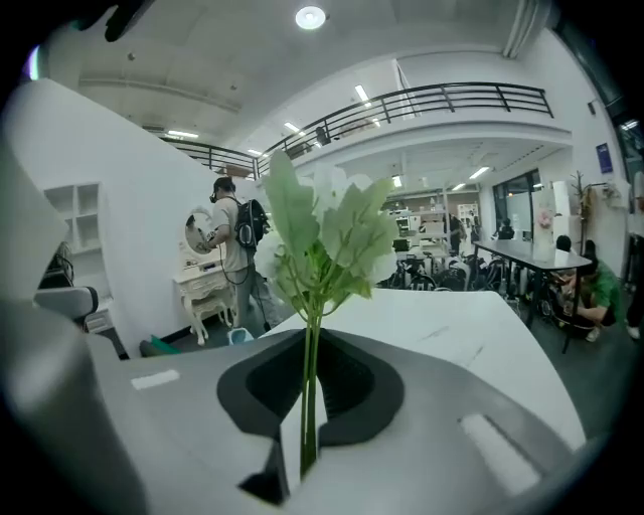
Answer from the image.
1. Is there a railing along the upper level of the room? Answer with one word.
Yes
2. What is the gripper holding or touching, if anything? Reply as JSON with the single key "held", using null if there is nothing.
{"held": "white artificial-looking flowers with green stems"}
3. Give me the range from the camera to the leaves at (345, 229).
Approximately 0.08 m.
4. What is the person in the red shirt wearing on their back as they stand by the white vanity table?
The person by the vanity table is wearing a light-coloured shirt, not a red one, and has a dark backpack on.
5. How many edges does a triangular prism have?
A triangular prism has nine edges.
